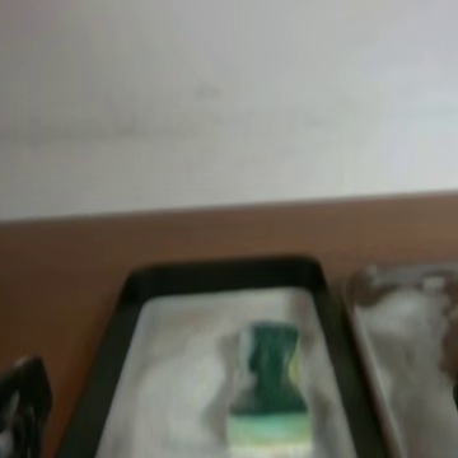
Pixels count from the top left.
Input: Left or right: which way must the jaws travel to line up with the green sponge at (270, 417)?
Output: right
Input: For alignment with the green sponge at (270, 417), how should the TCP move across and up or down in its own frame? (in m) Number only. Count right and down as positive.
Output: [0.010, 0.150]
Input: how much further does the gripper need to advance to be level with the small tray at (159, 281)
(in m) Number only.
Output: 0.285
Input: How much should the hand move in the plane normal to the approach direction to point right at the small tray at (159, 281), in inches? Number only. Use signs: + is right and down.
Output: [-3.8, 6.3]
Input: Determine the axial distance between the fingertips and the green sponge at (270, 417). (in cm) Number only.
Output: 11.2
